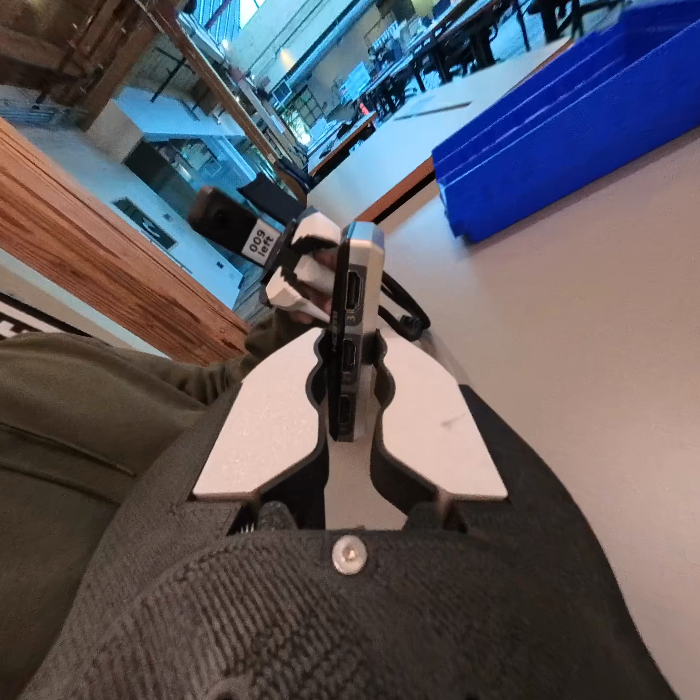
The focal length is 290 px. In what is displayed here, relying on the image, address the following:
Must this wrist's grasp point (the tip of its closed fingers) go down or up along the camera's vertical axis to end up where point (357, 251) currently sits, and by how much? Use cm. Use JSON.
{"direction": "up", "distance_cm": 2.8}

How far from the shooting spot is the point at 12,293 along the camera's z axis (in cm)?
227.0

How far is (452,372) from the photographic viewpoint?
0.322 metres

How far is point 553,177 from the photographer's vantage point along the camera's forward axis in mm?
368

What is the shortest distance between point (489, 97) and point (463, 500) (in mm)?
973

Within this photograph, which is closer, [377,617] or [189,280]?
[377,617]

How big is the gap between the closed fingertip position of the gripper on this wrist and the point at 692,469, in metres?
0.216

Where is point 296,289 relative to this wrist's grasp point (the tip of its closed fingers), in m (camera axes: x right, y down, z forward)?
(-0.039, -0.036, 0.068)

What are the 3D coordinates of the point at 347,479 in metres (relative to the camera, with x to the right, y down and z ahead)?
(-0.003, 0.140, 0.317)

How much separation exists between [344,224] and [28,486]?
0.770 metres

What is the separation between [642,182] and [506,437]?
43.0 centimetres

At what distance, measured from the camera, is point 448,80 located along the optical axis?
3.930 m

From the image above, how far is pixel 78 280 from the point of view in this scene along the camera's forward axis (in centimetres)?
72.9

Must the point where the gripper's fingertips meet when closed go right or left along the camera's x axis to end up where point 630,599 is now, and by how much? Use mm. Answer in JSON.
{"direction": "right", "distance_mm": 149}

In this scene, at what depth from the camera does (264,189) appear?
134.5cm

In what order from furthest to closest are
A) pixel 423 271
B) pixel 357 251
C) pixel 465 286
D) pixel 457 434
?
pixel 423 271 → pixel 465 286 → pixel 357 251 → pixel 457 434

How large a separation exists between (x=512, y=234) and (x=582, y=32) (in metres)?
3.840

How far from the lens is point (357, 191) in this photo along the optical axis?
38.67 inches

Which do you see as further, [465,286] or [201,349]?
[201,349]

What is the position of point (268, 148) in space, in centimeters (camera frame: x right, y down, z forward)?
(-125.6, -311.2, 454.5)

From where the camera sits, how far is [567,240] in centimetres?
33.9

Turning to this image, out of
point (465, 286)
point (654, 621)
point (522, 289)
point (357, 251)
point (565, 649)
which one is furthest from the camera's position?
point (465, 286)

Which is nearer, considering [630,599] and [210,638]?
[210,638]

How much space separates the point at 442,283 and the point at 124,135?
19.626ft

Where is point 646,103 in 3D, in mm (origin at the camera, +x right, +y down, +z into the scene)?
(313, -259, 309)

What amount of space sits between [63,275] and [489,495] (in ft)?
3.295

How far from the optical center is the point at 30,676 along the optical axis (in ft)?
0.599
